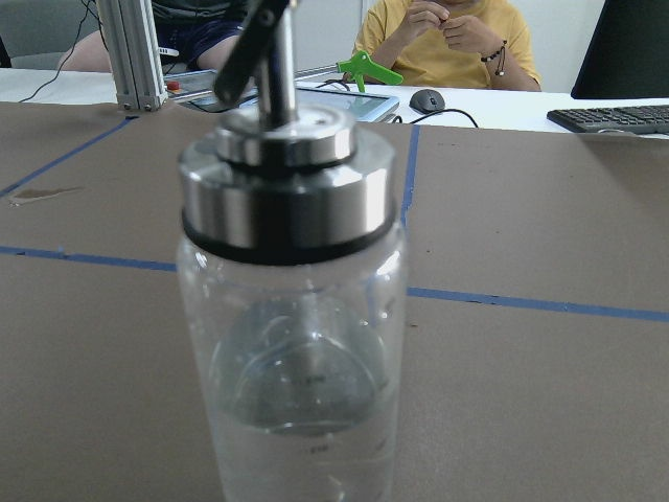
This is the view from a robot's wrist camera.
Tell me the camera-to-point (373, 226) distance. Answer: Roughly 13.7 cm from the viewpoint.
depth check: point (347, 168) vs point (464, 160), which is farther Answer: point (464, 160)
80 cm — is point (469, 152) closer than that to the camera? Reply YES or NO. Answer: YES
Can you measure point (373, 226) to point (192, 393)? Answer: About 17.6 cm, straight-line.
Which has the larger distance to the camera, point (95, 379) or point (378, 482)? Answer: Point (95, 379) is farther.
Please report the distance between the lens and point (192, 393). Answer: Roughly 26.3 cm.
